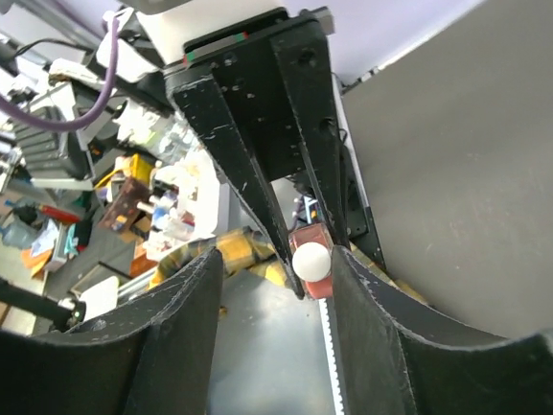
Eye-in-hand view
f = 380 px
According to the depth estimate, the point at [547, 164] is 48.5 cm from the camera.
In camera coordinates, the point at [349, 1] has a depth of 70.8 cm.
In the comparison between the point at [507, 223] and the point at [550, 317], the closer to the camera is the point at [550, 317].
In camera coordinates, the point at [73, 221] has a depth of 363.5 cm.
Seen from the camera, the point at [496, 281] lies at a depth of 47.7 cm.
